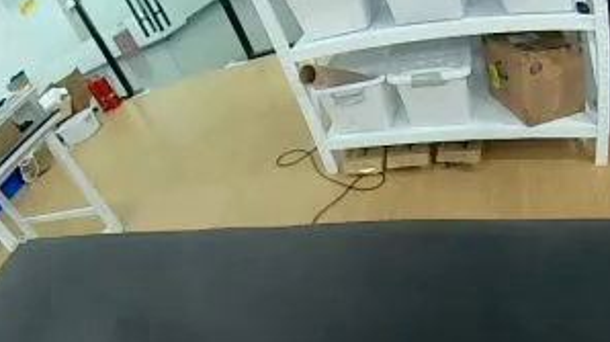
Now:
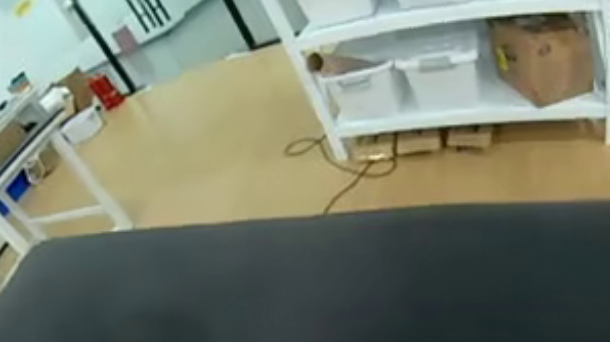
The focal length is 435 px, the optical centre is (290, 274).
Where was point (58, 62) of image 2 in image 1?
[58, 62]
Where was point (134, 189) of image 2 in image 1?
[126, 192]
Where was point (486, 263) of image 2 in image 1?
[440, 276]
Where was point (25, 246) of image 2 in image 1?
[14, 244]
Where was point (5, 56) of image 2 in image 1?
[6, 53]
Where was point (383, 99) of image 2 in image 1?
[375, 113]
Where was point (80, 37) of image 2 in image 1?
[81, 39]
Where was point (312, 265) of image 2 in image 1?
[274, 273]
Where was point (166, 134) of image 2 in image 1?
[161, 139]
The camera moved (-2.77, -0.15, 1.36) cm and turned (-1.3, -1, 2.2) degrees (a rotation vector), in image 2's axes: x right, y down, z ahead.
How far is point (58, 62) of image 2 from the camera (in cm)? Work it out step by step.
Same point in image 1: (58, 62)
Lens distortion: too large to triangulate
Estimated depth ≈ 308.2 cm
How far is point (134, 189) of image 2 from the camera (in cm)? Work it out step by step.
Same point in image 1: (126, 192)
Lens distortion: too large to triangulate
Estimated depth ≈ 229.3 cm
